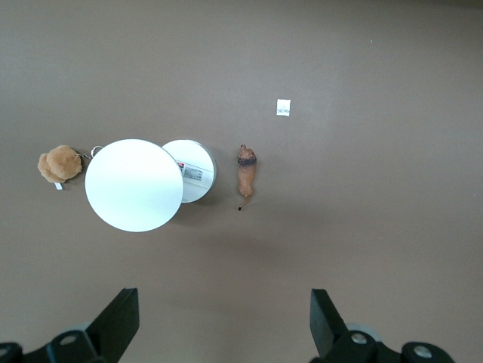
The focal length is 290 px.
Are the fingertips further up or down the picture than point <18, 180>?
Down.
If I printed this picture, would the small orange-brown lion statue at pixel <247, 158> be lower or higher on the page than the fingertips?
Higher.
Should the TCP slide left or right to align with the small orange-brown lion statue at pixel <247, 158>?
Right.
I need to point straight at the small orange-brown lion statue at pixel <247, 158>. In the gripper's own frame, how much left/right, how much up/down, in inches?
Right 0.6 in, up 3.0 in.
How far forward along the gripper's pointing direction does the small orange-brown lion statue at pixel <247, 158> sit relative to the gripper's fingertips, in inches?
14.0 in.
